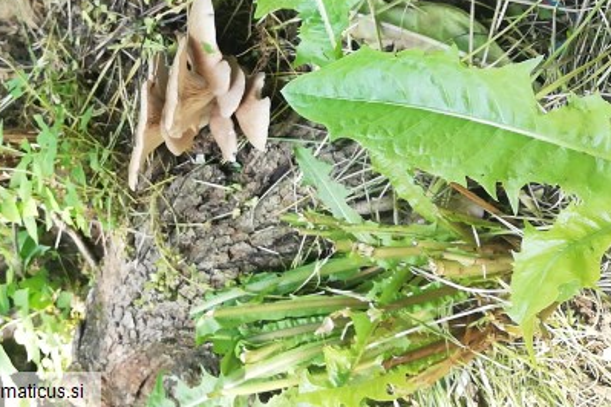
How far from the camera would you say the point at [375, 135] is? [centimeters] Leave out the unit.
50.5
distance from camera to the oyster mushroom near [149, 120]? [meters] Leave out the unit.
0.647
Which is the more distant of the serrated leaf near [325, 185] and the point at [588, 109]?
serrated leaf near [325, 185]
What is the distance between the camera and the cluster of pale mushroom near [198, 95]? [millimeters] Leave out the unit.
637
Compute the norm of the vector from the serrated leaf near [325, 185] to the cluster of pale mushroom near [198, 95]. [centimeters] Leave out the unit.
9.2
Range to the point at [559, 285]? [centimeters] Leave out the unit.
48.2
